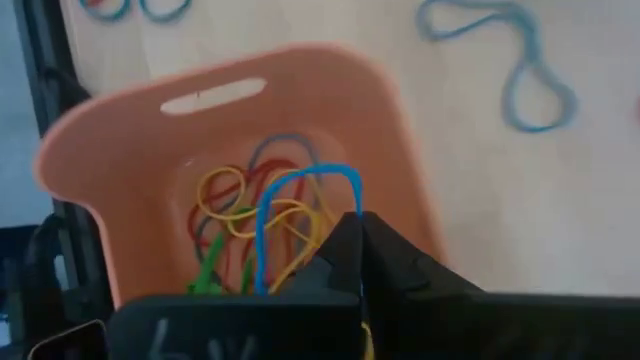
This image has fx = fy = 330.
Q: How far away does the point at (x=126, y=163) sit from the point where this was shot, in millimeters? Roughly is fine.
A: 153
Q: What's the distance to the point at (x=317, y=201) from the camera position, in millimeters? Roughly is fine.
A: 190
Q: Estimate depth: the point at (x=540, y=262). Give it in millimeters. Roughly is fine.
A: 191
Q: What is the depth value of the point at (x=517, y=34), in millimeters? Roughly is fine.
A: 205
Q: Order the point at (x=48, y=156) and the point at (x=70, y=19) by distance to the camera: which is closest?
A: point at (x=48, y=156)
